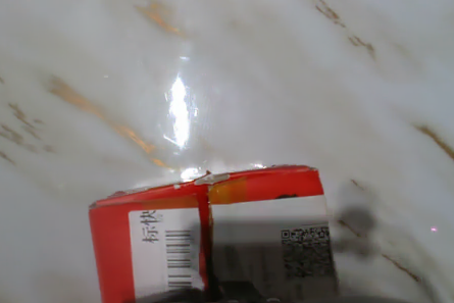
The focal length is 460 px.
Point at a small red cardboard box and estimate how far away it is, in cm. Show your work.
Position in the image: (151, 223)
Endpoints: (97, 266), (318, 176)
Size in the image = √((318 - 97)² + (266 - 176)²) = 239 px
Physical size ≈ 12.5 cm
Distance from the camera = focal length · physical size / size in the image = 460 · 12.5 / 239 = 24.1 cm
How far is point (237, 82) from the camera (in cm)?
37.5
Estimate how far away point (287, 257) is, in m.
0.23
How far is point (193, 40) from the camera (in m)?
0.38
